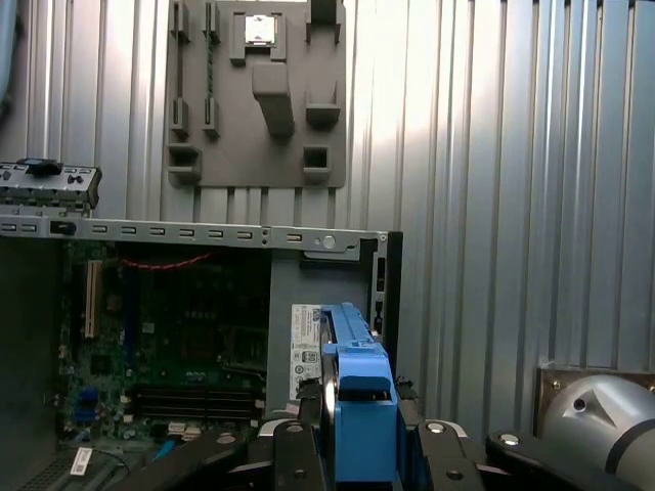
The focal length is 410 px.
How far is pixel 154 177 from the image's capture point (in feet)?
1.564

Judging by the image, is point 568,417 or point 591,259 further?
point 591,259

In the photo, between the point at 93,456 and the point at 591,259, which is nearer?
the point at 93,456

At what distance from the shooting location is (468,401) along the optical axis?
486 mm

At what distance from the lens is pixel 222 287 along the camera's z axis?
0.459 metres

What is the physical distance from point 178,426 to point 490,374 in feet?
1.216

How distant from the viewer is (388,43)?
485 mm

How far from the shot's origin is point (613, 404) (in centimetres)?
43.8

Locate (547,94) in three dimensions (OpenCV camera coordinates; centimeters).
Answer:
(26.9, -19.1, 49.1)

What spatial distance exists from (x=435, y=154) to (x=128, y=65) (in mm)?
380

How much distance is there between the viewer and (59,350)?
0.456 meters

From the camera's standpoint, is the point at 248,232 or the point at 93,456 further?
the point at 93,456

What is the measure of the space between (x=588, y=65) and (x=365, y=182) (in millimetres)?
312

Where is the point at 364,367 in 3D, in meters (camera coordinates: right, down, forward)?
(0.012, 0.039, 0.134)

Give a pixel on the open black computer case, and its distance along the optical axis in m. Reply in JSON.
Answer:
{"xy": [383, 275], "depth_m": 0.316}

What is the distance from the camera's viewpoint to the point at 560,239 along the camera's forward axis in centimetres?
49.0

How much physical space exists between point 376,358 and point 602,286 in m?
0.478

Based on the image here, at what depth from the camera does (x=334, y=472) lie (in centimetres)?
13.1
